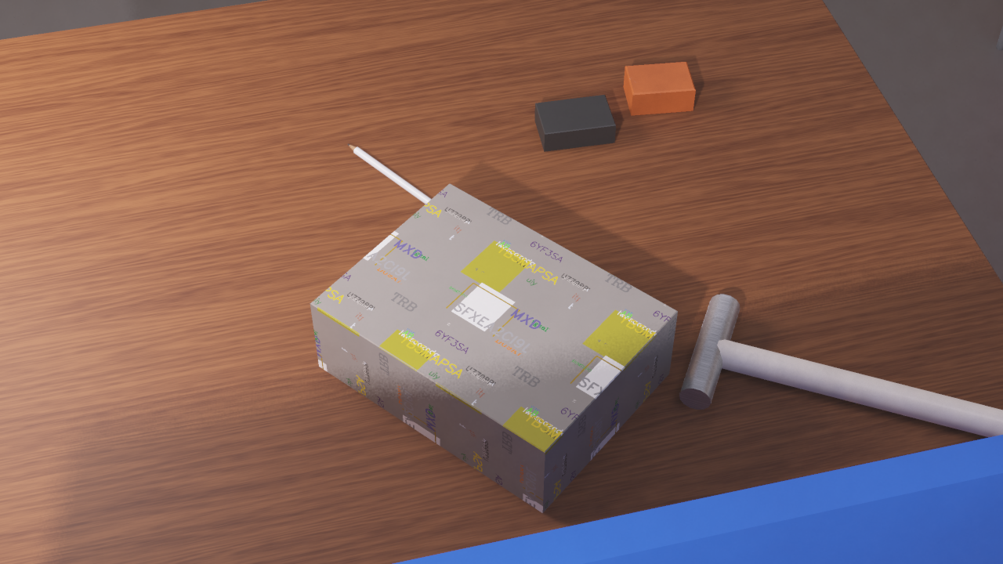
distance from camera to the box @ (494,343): 119 cm
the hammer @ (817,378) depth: 124 cm
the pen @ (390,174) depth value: 143 cm
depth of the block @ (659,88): 148 cm
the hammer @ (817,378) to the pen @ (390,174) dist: 45 cm
